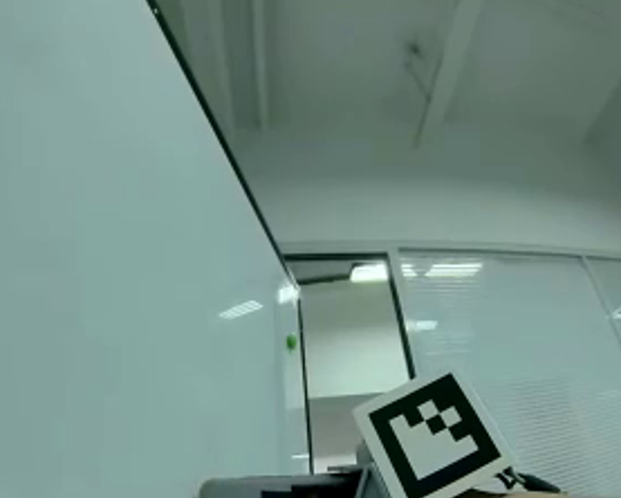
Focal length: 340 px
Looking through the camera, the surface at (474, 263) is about 1682 millimetres away.
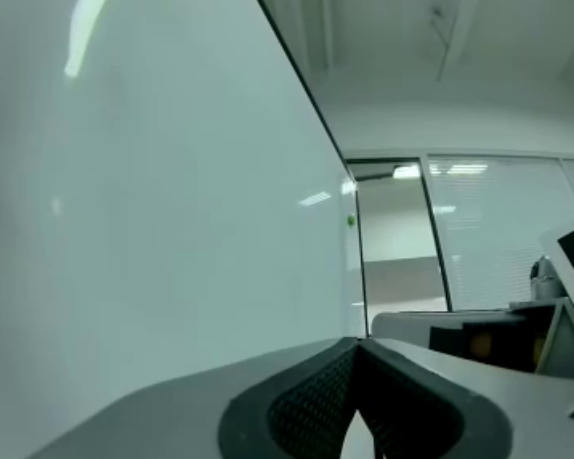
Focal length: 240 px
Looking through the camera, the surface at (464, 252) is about 1128 millimetres away.
